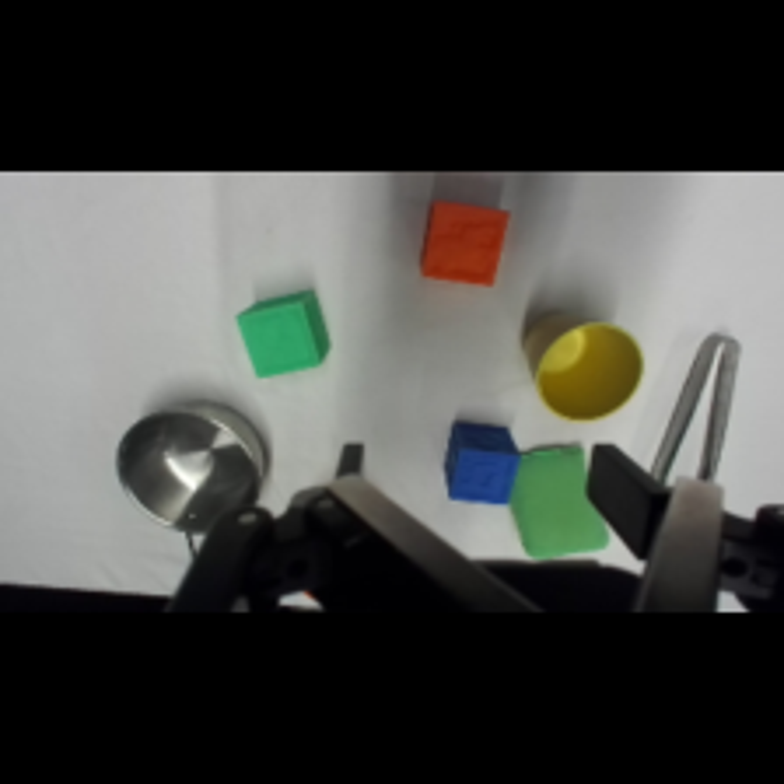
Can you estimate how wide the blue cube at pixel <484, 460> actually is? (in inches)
Approximately 2.4 in.

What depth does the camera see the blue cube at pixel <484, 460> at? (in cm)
Approximately 38.7 cm.

